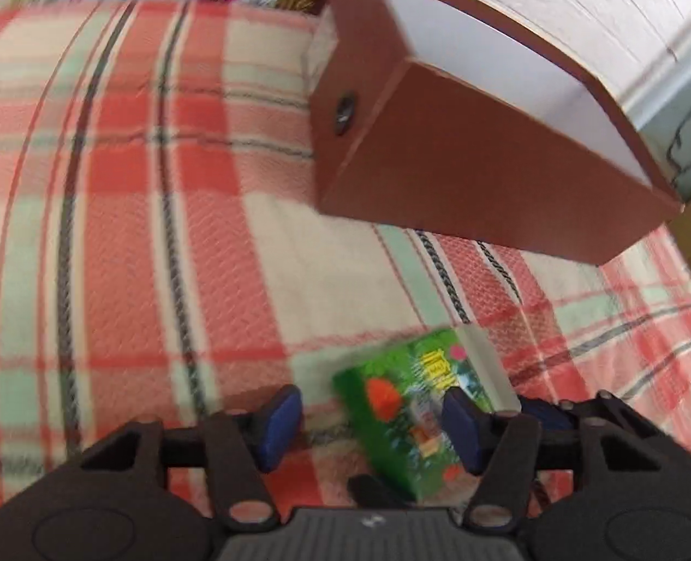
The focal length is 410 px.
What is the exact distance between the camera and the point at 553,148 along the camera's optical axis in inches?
7.23

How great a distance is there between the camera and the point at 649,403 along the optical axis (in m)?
0.252

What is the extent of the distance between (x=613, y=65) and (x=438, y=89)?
0.665m

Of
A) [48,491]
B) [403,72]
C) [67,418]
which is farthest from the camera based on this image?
[403,72]

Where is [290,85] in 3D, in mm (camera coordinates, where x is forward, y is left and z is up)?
(273, 42, 142)

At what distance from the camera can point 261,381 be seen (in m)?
0.154

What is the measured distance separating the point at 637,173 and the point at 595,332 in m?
0.158

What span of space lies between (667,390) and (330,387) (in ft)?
1.065

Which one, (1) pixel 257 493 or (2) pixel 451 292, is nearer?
(1) pixel 257 493

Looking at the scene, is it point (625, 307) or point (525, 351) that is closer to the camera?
point (525, 351)

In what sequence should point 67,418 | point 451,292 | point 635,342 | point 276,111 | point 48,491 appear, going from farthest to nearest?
point 635,342 > point 276,111 > point 451,292 > point 67,418 > point 48,491

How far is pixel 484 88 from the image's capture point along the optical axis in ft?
1.139

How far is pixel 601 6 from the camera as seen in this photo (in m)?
0.426

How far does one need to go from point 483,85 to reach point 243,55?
22.2 cm

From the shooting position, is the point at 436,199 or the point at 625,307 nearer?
the point at 436,199

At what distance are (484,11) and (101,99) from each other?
29.8 cm

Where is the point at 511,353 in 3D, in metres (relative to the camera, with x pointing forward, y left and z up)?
(0.216, -0.094, -0.041)

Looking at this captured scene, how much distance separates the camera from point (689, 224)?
3.289 ft

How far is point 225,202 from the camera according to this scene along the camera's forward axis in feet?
0.637

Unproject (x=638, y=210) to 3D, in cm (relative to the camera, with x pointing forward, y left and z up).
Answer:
(24.4, -21.7, 5.5)

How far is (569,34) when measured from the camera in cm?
47.4

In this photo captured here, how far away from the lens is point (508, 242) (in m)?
0.273
